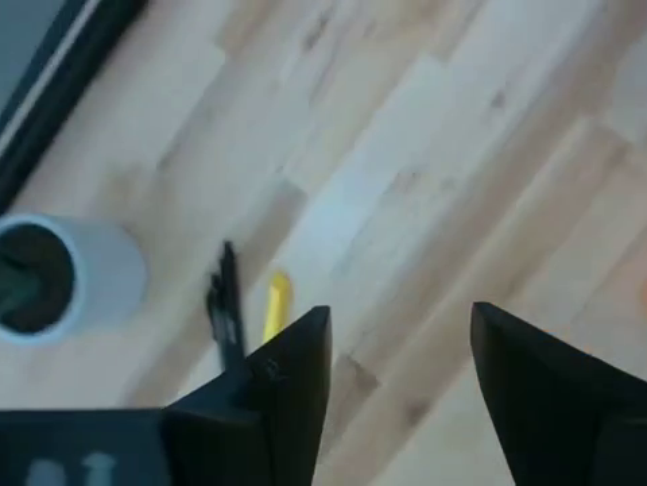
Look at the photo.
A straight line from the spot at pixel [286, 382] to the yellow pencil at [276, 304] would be 29 cm long.
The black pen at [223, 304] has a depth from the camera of 37 cm.
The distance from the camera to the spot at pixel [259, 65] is 37 cm.
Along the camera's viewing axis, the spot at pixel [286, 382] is 7 cm out.
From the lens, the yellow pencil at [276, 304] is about 36 cm away.
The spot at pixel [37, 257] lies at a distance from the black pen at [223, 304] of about 14 cm.
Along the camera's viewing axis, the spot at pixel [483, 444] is 33 cm out.
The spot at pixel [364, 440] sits 35 cm from the camera.
